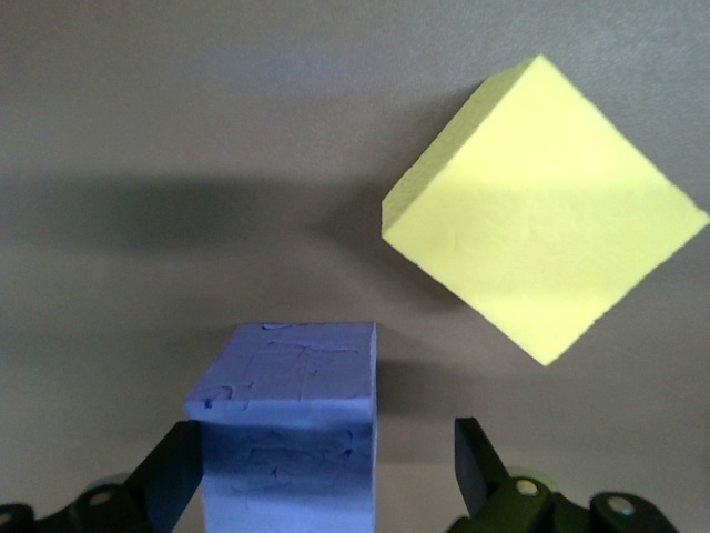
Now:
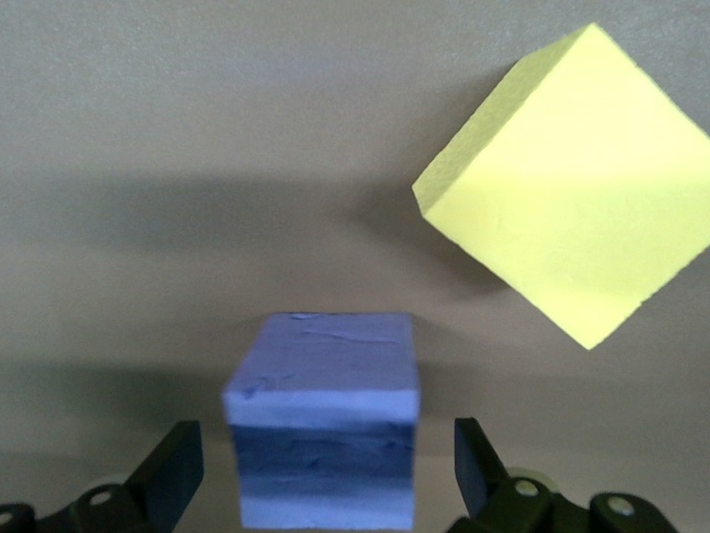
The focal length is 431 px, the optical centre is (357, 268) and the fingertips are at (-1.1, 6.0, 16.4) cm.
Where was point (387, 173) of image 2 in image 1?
[359, 188]
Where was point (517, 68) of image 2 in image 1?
[480, 90]
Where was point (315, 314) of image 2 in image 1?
[284, 325]
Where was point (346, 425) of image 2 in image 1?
[304, 433]
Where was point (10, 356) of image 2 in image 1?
out of view
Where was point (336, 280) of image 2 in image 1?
[306, 291]
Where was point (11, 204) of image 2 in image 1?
out of view
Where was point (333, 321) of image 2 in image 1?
[300, 331]
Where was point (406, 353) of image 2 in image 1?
[366, 362]
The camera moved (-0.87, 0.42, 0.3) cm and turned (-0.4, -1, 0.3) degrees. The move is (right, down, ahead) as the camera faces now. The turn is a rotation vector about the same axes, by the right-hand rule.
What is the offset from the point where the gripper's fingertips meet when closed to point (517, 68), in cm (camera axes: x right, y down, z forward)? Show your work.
In image 1: (480, 90)
Lens distortion: small
Without the rotation = (480, 90) rotated by (0.4, 1, -0.3) degrees = (488, 85)
Shift in x = 488 − 517 = -29 px
Pixels from centre = 488 − 357 = 131 px
Depth = (focal length × move right − pixels from centre × move ahead) ÷ shift = (431 × (-0.87) − 131 × 0.3) ÷ (-29) = (-374.97 − 39.3) ÷ (-29) = -414.27 ÷ (-29) = 14.3 cm
Right of the camera = (x − centre x) × depth ÷ focal length = (517 − 357) × 14.3 ÷ 431 = 5.3 cm
Down from the camera = (y − centre y) × depth ÷ focal length = (68 − 268) × 14.3 ÷ 431 = -6.6 cm
From the fingertips = (right, down, depth) − fingertips = (5.3, -6.6, 14.3) − (-1.1, 6.0, 16.4) = (6.4, -12.6, -2.1) cm
If I closed now, would that point be between the fingertips? no
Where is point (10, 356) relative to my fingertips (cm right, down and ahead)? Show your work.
In image 1: out of view, so can't triangulate
Depth by eye ≈ 21.1 cm
Right of the camera ≈ -17.2 cm
Down from the camera ≈ 4.4 cm
From the fingertips = (right, down, depth) − fingertips = (-17.2, 4.4, 21.1) − (-1.1, 6.0, 16.4) = (-16.1, -1.6, 4.7) cm
If I closed now, would that point be between the fingertips? no
